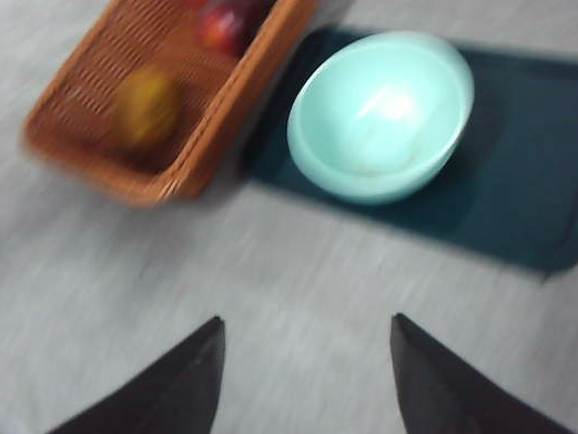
### Would you agree or disagree that, from the camera's view, the dark red fruit at (229, 19) is not on the gripper's left?
[A] agree
[B] disagree
B

### Would the centre of the photo get closer to the golden fruit if the golden fruit were nudged slightly leftward?
[A] no
[B] yes
A

### Should the gripper head left in the camera's view if it wants to get sideways closer to the golden fruit?
[A] yes
[B] no
A

